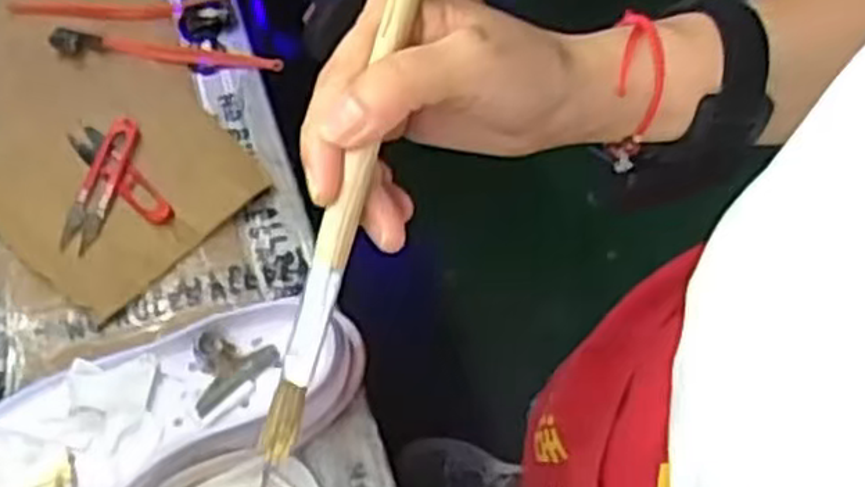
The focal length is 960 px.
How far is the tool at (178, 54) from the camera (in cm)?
72.1
